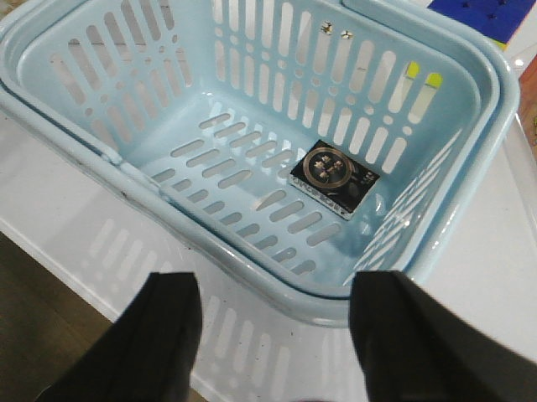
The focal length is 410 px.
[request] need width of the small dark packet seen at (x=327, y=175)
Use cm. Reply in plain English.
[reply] I'd put it at 7.1 cm.
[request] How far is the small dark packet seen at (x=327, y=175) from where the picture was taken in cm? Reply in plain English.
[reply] Somewhere near 40.9 cm.
